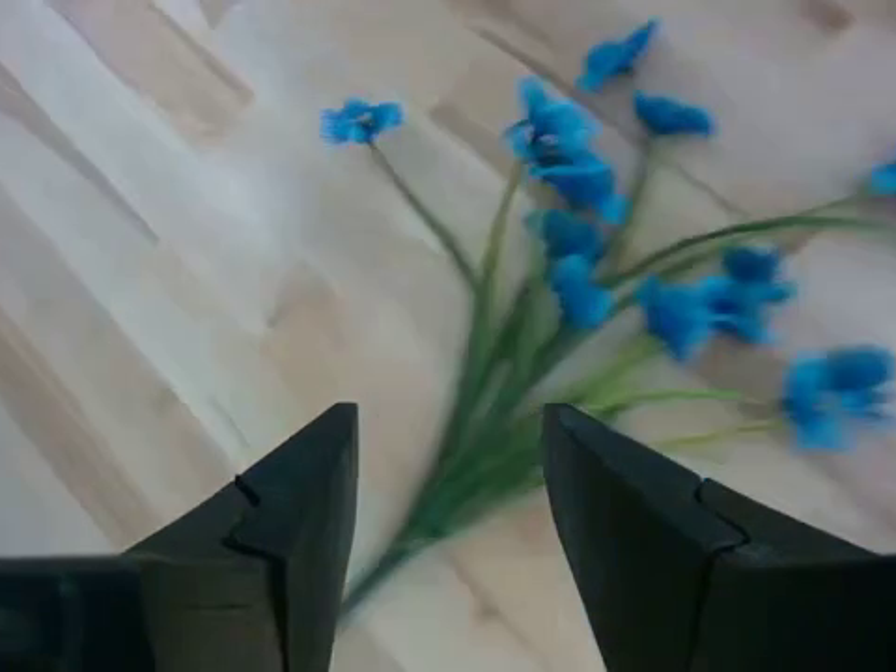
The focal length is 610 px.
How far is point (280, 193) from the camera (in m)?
0.290
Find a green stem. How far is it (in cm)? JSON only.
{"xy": [443, 234], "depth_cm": 26.5}
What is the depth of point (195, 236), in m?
0.301
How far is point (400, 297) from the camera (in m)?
0.266
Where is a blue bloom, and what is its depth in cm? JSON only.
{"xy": [353, 124], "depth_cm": 23.9}
